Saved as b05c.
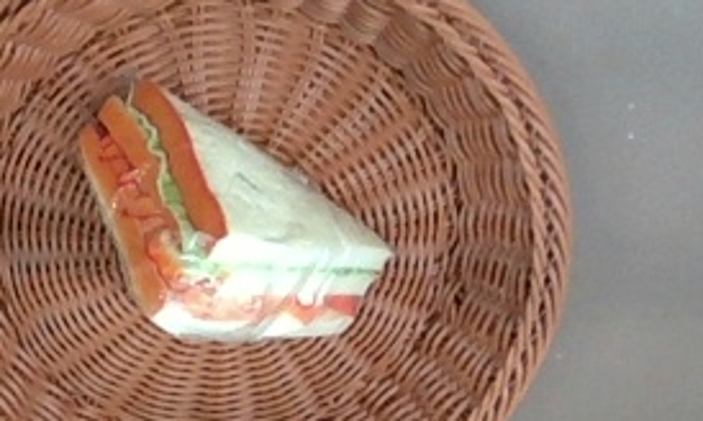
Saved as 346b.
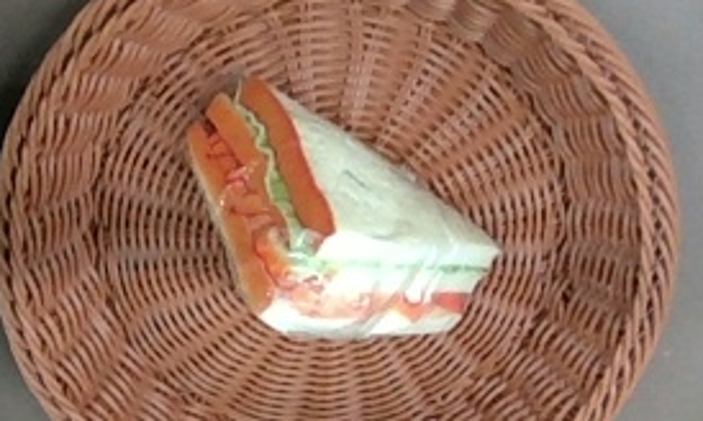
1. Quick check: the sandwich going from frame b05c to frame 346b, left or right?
right
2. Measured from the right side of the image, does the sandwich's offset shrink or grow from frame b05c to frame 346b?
shrink
